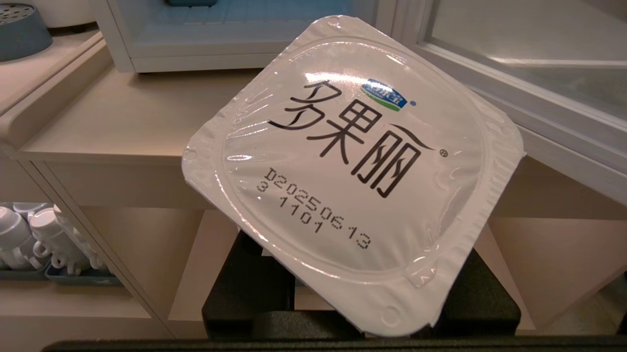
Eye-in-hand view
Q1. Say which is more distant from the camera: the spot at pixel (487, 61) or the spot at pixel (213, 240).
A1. The spot at pixel (213, 240)

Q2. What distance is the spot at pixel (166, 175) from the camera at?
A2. Around 368 millimetres

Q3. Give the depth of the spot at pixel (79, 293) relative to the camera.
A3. Around 750 millimetres

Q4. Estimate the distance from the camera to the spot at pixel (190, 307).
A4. Around 733 millimetres

